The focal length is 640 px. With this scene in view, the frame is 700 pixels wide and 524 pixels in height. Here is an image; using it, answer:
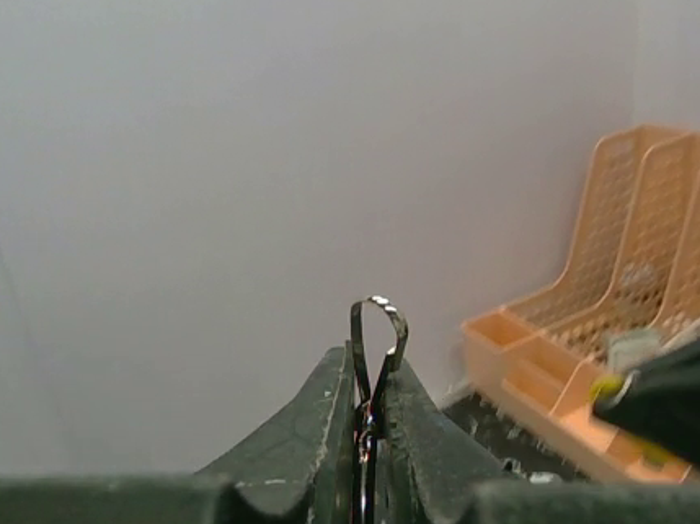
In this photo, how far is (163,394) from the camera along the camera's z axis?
669 mm

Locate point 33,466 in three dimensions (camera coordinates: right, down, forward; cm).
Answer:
(-30.7, 19.8, 62.3)

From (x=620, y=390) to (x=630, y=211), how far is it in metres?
0.59

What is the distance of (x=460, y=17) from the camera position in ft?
2.35

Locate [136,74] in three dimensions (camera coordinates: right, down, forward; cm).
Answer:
(-19.1, -16.8, 58.7)

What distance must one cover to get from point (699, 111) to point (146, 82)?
64.1 centimetres

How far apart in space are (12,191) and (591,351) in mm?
676

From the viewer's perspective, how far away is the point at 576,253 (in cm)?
86.5

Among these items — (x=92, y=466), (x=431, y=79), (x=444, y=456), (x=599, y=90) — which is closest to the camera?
(x=444, y=456)

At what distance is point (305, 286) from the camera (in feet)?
2.36

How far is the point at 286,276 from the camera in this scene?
27.78 inches

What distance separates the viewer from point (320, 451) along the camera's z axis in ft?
0.29

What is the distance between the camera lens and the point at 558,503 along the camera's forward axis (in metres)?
0.03

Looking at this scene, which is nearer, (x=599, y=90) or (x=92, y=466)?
(x=92, y=466)

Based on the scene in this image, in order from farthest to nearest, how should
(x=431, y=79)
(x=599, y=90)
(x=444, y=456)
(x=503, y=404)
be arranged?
(x=599, y=90) > (x=503, y=404) > (x=431, y=79) > (x=444, y=456)

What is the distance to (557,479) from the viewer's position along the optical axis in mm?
663

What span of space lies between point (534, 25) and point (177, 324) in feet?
1.75

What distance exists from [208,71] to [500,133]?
362mm

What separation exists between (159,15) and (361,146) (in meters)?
0.24

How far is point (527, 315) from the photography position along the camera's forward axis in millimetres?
848

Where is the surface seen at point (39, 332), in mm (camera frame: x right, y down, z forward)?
(-287, 66, 601)

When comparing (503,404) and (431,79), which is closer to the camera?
(431,79)

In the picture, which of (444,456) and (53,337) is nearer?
(444,456)
